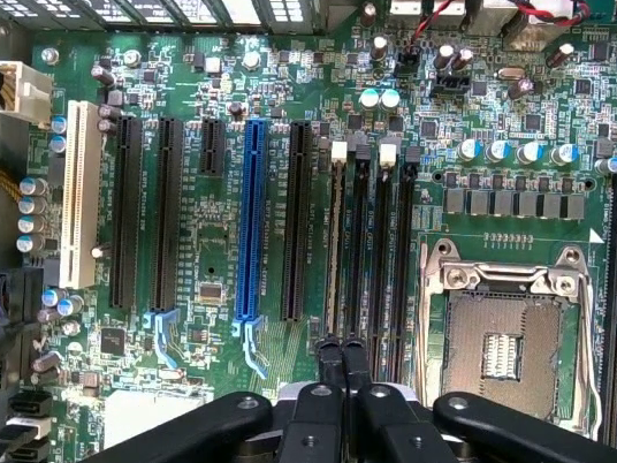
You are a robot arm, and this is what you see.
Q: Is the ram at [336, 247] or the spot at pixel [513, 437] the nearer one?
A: spot at pixel [513, 437]
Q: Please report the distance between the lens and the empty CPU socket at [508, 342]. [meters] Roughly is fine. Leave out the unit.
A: 0.20
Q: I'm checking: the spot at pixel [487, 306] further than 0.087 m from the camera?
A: yes
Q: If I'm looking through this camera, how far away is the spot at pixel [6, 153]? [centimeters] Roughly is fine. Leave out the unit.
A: 22
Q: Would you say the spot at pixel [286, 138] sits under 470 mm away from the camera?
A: yes
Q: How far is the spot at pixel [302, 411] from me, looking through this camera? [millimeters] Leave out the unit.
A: 101
